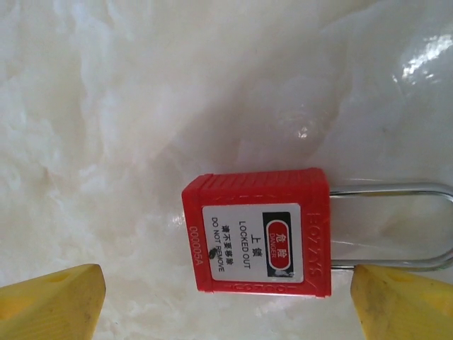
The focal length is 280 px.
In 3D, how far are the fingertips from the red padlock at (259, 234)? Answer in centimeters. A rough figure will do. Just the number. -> 2
